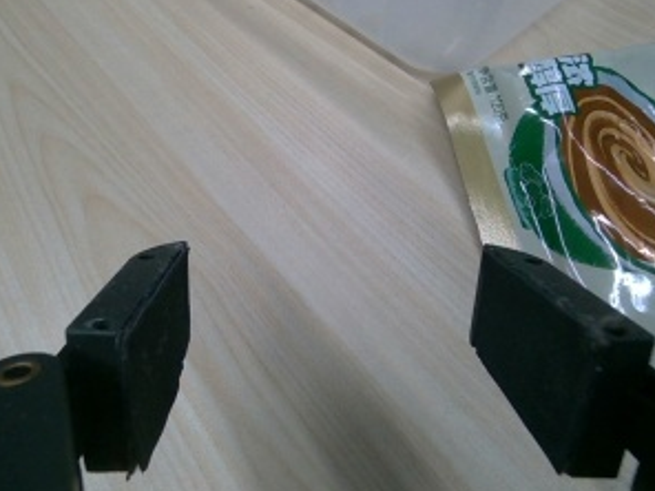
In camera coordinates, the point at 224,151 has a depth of 184 mm.
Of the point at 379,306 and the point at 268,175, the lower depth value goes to the point at 379,306.
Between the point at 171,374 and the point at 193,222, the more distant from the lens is the point at 193,222.
